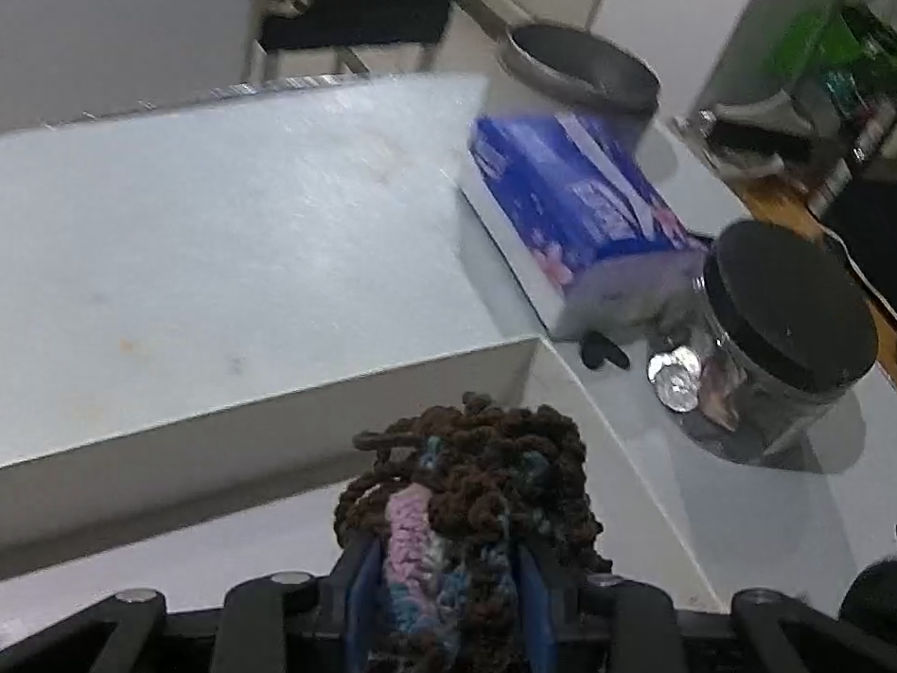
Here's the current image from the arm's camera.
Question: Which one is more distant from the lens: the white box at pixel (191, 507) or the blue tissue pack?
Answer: The blue tissue pack.

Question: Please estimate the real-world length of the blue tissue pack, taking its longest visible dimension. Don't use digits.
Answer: One hundred thirty-eight millimetres.

